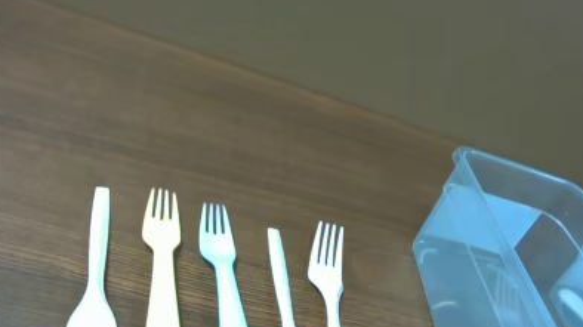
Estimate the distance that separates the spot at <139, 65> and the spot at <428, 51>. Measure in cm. 33.5 centimetres
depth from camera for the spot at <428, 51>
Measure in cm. 58.6 centimetres
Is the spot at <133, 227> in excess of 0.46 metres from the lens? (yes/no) No
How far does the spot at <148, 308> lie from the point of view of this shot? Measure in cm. 27.8 centimetres
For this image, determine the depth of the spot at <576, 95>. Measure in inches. 24.1 inches
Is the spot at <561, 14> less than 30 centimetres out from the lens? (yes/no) No
